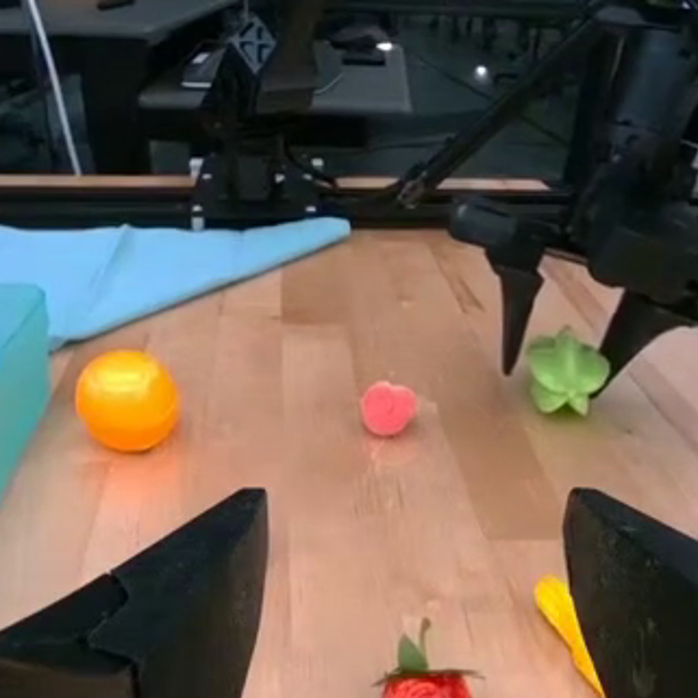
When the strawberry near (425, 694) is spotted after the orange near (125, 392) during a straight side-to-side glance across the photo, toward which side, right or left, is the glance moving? right
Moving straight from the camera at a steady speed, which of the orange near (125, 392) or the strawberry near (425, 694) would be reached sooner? the strawberry
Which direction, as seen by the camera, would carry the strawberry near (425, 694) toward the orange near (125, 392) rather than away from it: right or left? left
